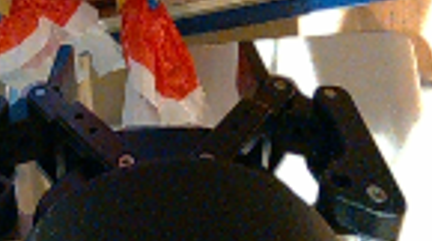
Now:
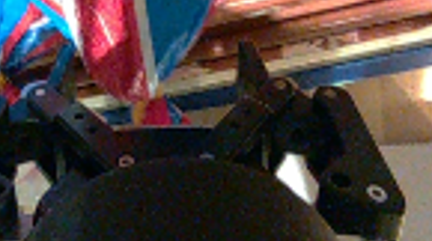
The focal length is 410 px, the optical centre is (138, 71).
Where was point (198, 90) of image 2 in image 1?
[189, 16]
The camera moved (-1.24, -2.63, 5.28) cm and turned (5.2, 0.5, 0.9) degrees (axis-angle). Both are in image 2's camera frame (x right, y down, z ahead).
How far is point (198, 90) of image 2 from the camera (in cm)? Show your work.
Same point in image 1: (189, 16)
Lens distortion: too large to triangulate
Depth ~ 55.7 cm
